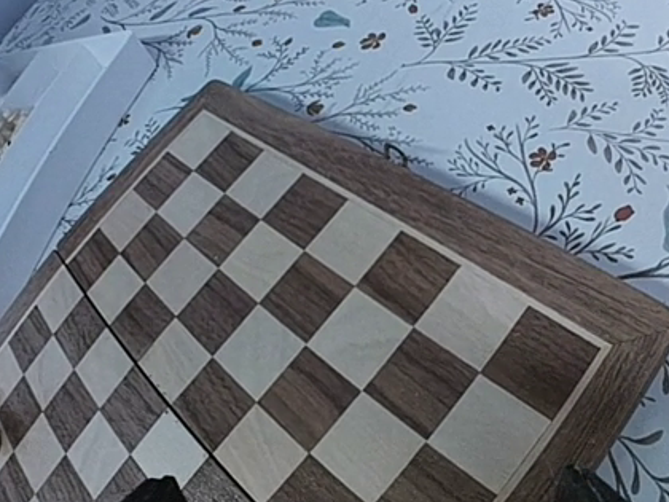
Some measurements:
Let me check the distance from the point at (x=518, y=281) to the point at (x=69, y=313). Use inches. No need to be exact. about 9 inches
Work out which of the point at (x=155, y=437) and the point at (x=134, y=230) is closer to the camera. the point at (x=155, y=437)
please estimate depth for the point at (x=0, y=282)
Use inches. No need to be exact. about 12 inches
Is it the point at (x=69, y=313) or the point at (x=574, y=322) that's farther from the camera? the point at (x=69, y=313)
